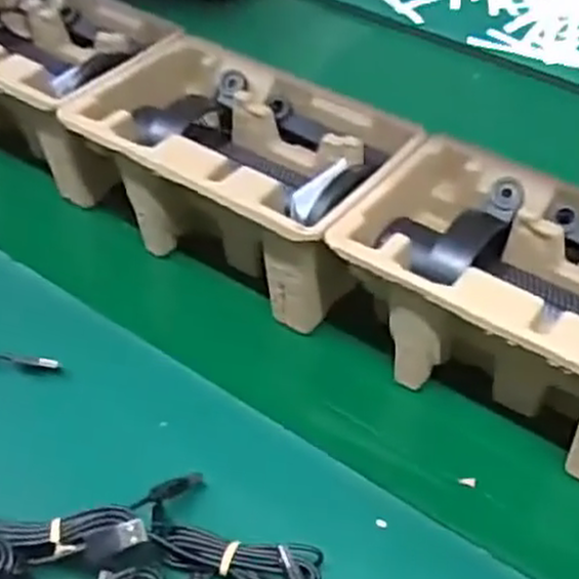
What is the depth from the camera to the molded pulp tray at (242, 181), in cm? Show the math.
Opposite edges: (59, 112), (422, 136)
True size across the view ≈ 27.2 cm
Size in the image = √((422 - 59)² + (136 - 112)²) = 364 px
Focal length ≈ 790 px
Distance from the camera = focal length × true size / size in the image = 790 × 27.2 / 364 = 59.0 cm
